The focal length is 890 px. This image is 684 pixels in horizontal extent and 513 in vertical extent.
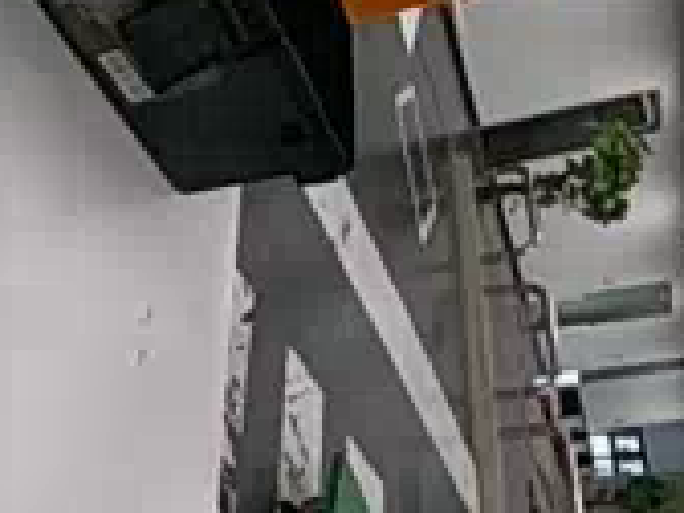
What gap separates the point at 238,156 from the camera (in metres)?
0.681

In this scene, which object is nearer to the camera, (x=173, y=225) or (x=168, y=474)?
(x=168, y=474)

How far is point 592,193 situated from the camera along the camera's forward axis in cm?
905.5

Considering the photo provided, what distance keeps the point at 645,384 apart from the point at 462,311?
6543 millimetres

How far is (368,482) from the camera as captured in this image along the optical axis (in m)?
3.951

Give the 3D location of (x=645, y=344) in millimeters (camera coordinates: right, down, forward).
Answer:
(4253, 1269, 13089)

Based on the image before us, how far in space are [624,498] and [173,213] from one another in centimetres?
1366.9

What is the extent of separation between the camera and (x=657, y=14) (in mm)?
10207

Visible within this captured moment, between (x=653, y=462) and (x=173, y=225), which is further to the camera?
(x=653, y=462)

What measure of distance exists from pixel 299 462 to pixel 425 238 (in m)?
3.740

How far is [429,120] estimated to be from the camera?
314.10 inches

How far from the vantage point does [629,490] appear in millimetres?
13235

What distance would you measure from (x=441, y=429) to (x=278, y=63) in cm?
544.8

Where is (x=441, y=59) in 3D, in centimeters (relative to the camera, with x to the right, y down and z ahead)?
(99.2, -203.6, 950.1)

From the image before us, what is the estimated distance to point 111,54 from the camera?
1.969 ft

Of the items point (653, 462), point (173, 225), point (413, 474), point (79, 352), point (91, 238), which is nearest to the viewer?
point (79, 352)

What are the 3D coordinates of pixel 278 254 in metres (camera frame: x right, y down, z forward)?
(-0.247, -0.005, 3.341)

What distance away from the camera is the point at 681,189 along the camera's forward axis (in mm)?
11230

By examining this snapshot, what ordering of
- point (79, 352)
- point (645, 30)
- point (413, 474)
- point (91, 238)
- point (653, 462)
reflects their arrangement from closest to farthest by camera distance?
point (79, 352) < point (91, 238) < point (413, 474) < point (645, 30) < point (653, 462)

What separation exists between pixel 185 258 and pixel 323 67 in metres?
0.205

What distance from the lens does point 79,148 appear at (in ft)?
1.929

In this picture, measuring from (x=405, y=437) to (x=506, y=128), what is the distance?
6793mm

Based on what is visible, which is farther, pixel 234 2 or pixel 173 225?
pixel 173 225
